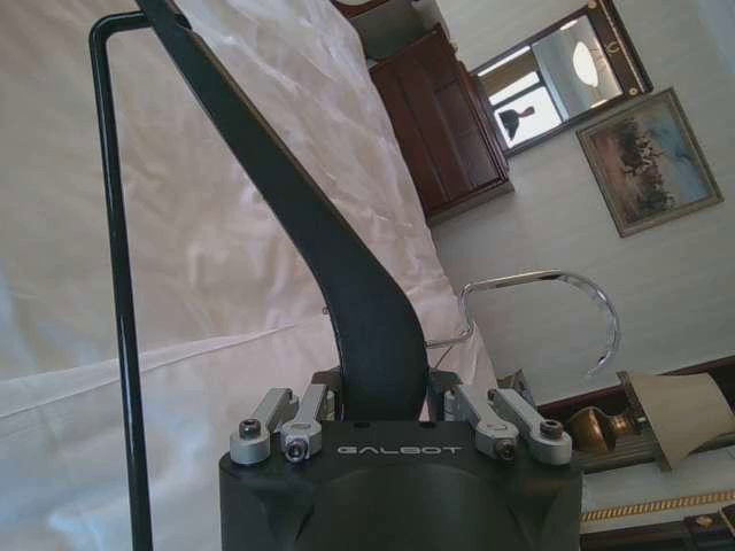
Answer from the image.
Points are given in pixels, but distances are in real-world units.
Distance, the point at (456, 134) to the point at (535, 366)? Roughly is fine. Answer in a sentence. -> The vector from the point at (456, 134) to the point at (535, 366) has a length of 1.8 meters.
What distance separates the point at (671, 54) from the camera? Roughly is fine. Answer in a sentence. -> Looking through the camera, the point at (671, 54) is about 2.9 meters away.
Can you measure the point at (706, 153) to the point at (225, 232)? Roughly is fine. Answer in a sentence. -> The direct distance between the point at (706, 153) and the point at (225, 232) works out to 3.4 meters.
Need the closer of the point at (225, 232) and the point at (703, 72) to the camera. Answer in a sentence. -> Looking at the point at (225, 232) and the point at (703, 72), the camera sits closer to the point at (225, 232).
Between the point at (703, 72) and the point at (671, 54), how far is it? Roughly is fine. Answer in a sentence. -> The distance of the point at (671, 54) from the point at (703, 72) is about 0.2 meters.
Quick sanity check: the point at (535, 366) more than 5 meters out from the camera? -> No.
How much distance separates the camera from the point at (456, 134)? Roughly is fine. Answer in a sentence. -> The distance from the camera to the point at (456, 134) is 3.0 meters.
